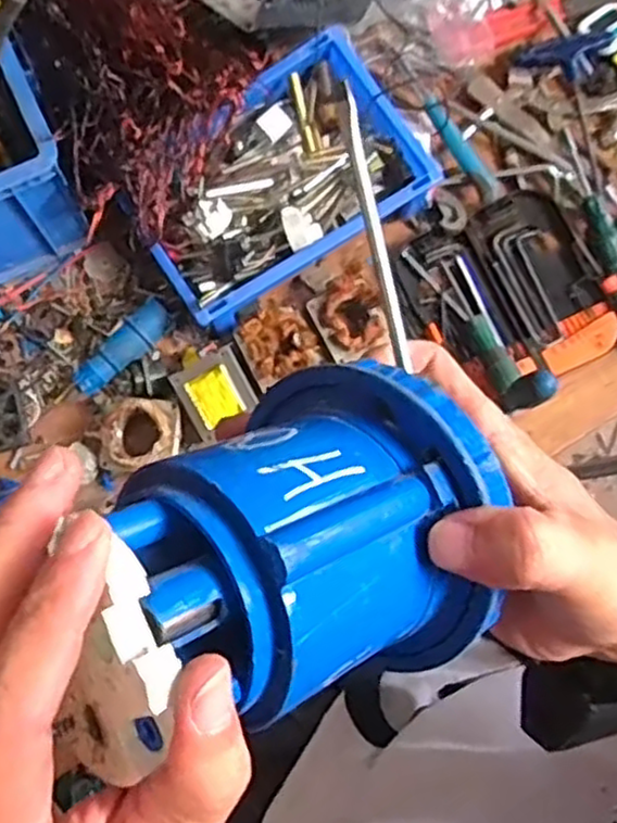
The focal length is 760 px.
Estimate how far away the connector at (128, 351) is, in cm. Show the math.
Edge pixels: (80, 392), (165, 307)
Real size ≈ 13.6 cm
Apparent size = √((165 − 80)² + (392 − 307)²) = 120 px
Depth = focal length × real size / apparent size = 760 × 13.6 / 120 = 86.1 cm
